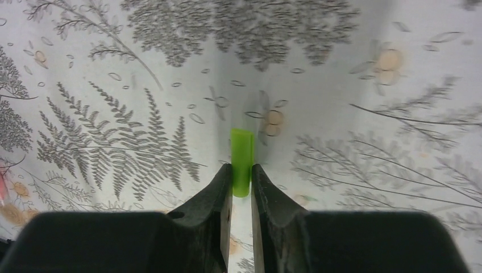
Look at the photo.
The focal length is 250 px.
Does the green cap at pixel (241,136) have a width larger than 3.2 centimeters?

Nope.

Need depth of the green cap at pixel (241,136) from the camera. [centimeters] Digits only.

13.6

